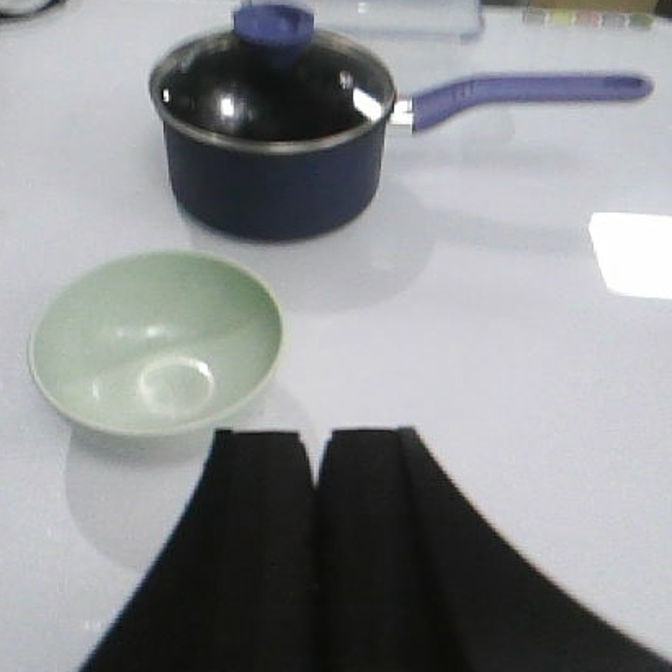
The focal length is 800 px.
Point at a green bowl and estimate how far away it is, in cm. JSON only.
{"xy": [162, 340], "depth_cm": 51.0}
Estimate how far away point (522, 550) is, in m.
0.411
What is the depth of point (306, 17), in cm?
54.3
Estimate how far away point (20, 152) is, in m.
0.650
